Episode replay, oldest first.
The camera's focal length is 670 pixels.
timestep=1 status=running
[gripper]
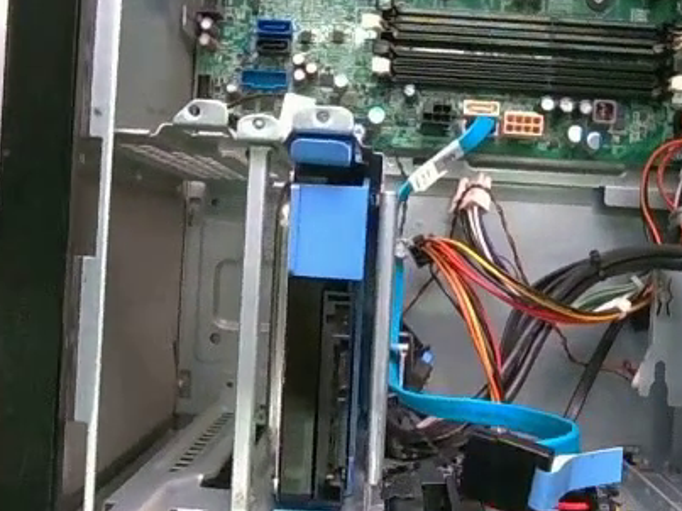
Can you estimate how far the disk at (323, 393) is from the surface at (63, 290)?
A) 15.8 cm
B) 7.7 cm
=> B
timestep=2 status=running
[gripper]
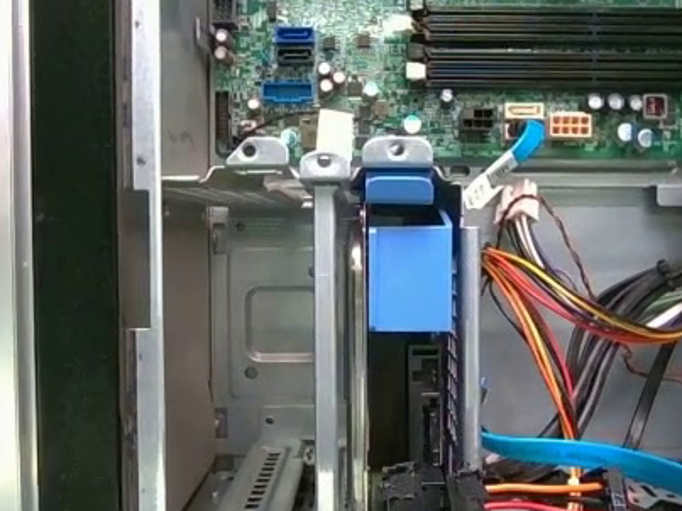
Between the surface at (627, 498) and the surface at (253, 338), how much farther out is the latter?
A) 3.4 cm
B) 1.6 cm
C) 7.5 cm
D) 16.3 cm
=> D
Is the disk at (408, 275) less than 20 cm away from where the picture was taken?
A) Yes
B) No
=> A
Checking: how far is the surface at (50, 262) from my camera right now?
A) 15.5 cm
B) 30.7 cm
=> A
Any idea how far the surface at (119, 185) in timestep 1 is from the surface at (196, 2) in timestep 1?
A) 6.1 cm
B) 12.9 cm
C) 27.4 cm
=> B
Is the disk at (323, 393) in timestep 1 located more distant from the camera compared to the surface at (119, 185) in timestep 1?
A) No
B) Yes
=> A
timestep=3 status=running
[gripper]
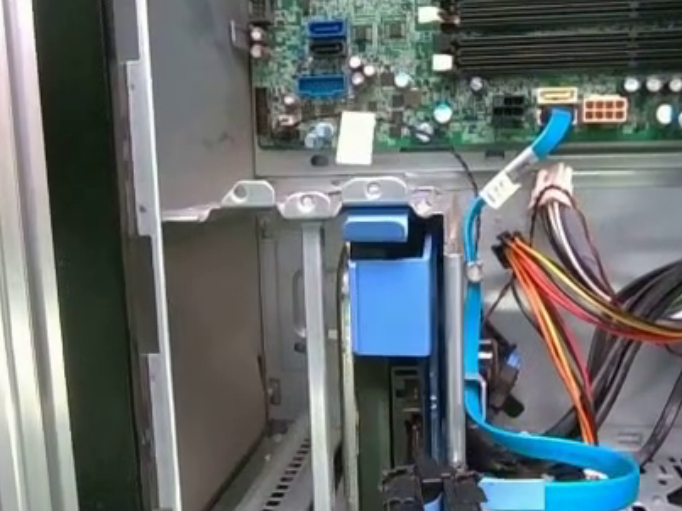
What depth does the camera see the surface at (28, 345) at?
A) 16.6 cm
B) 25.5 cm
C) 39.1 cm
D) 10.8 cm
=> C
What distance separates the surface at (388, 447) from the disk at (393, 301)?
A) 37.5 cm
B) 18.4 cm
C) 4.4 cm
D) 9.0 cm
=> C
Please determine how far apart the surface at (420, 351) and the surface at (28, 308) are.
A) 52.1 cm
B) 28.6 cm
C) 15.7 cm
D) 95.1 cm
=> B
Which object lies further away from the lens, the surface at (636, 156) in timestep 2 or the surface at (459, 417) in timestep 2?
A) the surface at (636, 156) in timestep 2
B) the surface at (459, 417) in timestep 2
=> A
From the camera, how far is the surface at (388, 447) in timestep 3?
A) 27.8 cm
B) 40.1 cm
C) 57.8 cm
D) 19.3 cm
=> D
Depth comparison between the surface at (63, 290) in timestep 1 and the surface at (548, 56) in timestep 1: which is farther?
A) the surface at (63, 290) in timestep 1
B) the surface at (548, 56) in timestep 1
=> B
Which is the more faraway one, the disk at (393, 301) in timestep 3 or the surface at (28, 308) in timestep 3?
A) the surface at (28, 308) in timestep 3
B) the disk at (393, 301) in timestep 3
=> A
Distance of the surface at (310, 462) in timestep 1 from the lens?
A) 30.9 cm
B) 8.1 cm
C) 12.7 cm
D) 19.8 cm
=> D
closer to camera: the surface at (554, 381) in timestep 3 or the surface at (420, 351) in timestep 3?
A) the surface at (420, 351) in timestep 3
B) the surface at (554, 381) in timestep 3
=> A
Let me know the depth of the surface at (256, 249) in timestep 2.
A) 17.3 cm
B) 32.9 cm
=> B
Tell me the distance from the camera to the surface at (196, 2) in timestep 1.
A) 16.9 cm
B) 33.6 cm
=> B
